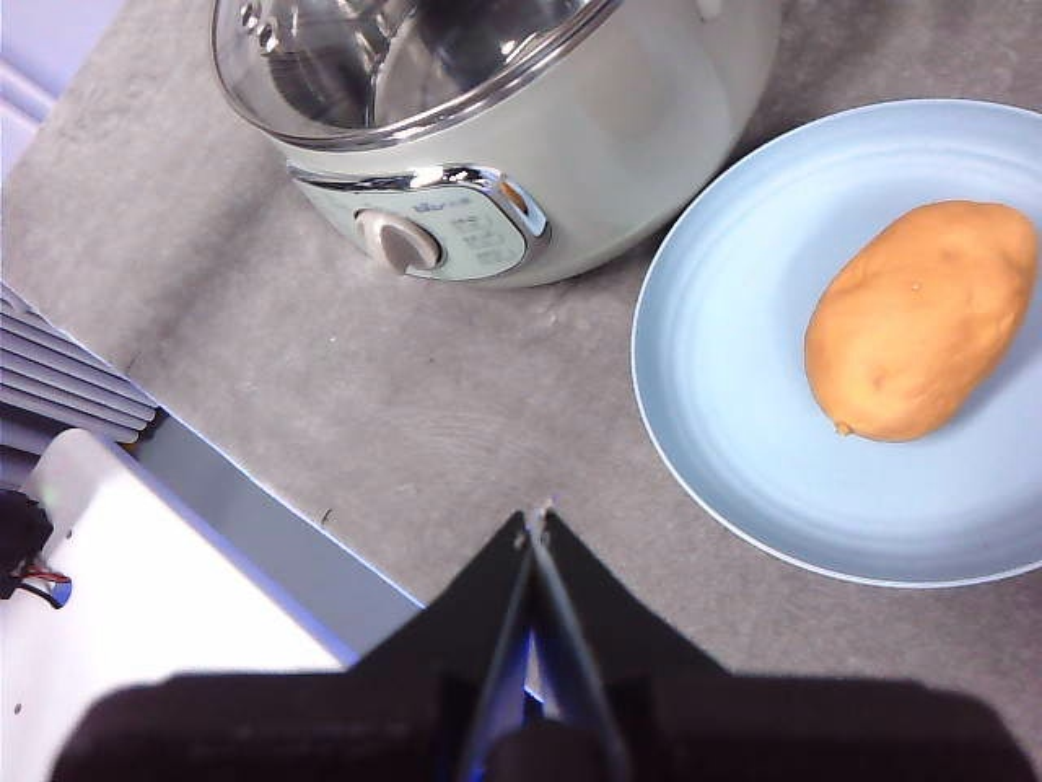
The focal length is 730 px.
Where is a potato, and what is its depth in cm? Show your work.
Location: (920, 320)
Edges: (857, 256), (989, 373)
Size in pixels = sqrt((989 - 857)**2 + (373 - 256)**2) = 176 px
Actual size ~ 5.9 cm
Depth = focal length * actual size / size in pixels = 730 * 5.9 / 176 = 24.5 cm
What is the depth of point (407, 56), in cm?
41.3
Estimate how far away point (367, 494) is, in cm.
39.0
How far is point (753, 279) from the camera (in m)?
0.334
